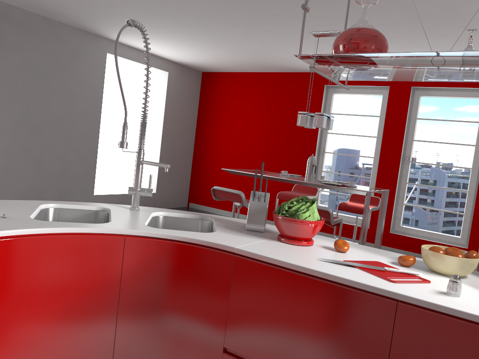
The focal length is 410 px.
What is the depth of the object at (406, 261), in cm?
161.4
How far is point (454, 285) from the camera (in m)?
1.28
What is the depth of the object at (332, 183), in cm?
420.4
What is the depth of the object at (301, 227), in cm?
181.9
